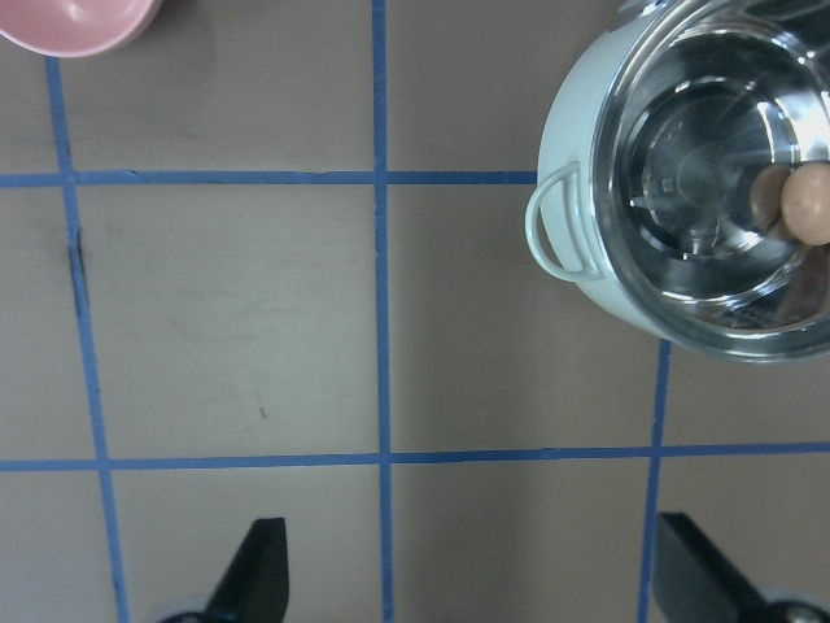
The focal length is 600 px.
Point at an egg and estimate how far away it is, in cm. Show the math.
Pixel: (806, 194)
Endpoints: (805, 165), (805, 242)
Size in the image = 242 − 165 = 77 px
Real size ≈ 5.5 cm
Distance from the camera = focal length × real size ÷ size in the image = 600 × 5.5 ÷ 77 = 42.9 cm
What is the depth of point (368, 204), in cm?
47.2
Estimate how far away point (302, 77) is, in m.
0.45
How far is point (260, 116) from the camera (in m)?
0.45
